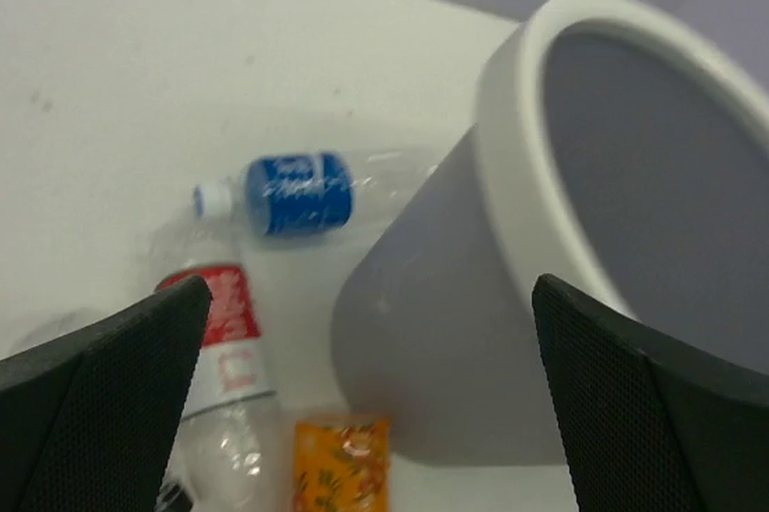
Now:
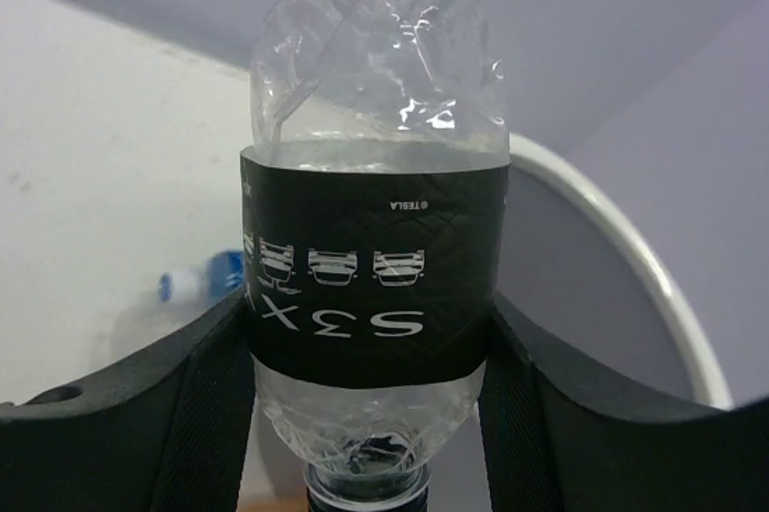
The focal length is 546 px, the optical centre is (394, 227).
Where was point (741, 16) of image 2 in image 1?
out of view
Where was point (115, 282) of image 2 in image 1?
[148, 199]
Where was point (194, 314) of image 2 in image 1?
[233, 231]
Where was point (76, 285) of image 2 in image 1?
[106, 202]
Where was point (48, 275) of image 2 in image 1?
[76, 192]
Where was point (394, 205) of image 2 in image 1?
moved
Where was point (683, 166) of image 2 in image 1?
out of view
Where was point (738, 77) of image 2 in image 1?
out of view
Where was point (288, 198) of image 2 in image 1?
moved
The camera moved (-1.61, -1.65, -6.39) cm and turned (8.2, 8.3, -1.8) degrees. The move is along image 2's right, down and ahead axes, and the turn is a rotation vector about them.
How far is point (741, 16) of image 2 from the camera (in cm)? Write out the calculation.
Same point in image 1: out of view, so can't triangulate
Estimated depth ≈ 81.1 cm
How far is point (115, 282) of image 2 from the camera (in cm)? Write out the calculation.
Same point in image 1: (148, 199)
Lens distortion: small
With the camera's turn undone = (148, 199) rotated by (-8.2, -8.3, 1.8) degrees = (45, 269)
Parallax in x = 45 - 115 = -70 px
Pixels from centre = 45 - 394 = -349 px
Depth = (focal length · move right - pixels from centre · move ahead) / parallax = (546 · (-1.61) - (-349) · (-6.39)) / (-70) = (-879.06 - 2230.11) / (-70) = -3109.17 / (-70) = 44.4 cm
